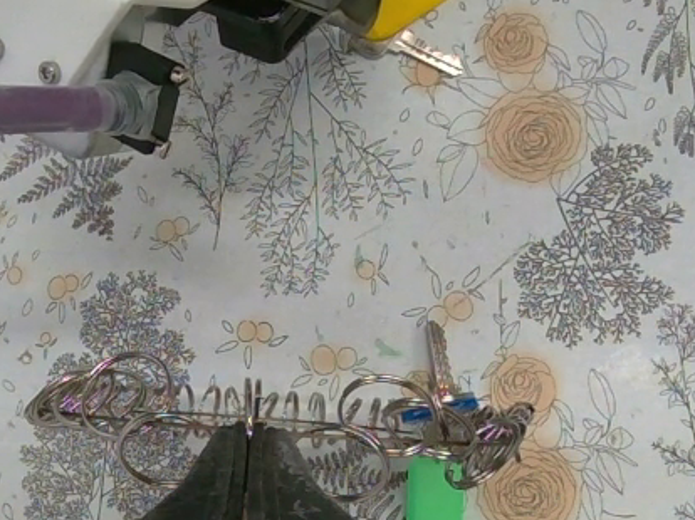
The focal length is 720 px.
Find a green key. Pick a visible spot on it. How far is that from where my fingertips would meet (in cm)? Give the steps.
Where the fingertips would meet: pixel (258, 444), depth ≈ 14.9 cm
Green key: pixel (435, 504), depth ≈ 28.4 cm
Ahead = object depth − fingertip depth = 28.4 − 14.9 = 13.5 cm
Right of the fingertips ≈ 6.8 cm
Down from the fingertips ≈ 4.1 cm
Straight-line distance = √(ahead² + right² + down²) = √(13.5² + 6.8² + 4.1²) = 15.7 cm
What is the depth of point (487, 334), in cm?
29.9
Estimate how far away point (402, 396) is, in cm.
30.4
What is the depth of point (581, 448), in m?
0.29
